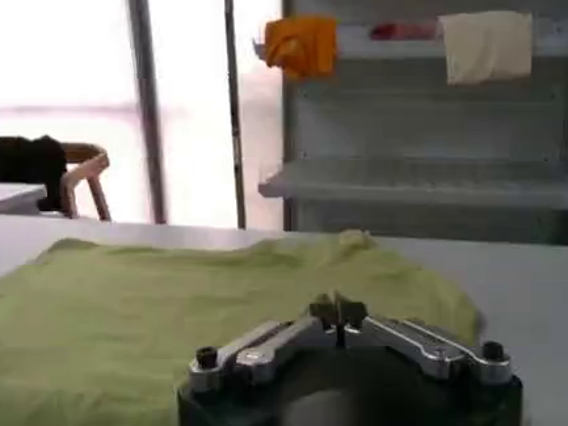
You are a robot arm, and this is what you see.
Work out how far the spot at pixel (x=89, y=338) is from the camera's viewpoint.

15.4 inches

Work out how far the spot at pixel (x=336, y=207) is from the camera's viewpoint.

60.3 inches

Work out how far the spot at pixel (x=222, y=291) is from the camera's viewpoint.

18.3 inches

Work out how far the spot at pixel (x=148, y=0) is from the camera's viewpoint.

71.0 inches

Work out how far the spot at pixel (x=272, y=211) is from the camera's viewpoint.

67.7 inches

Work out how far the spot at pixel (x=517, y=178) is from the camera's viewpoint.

45.2 inches

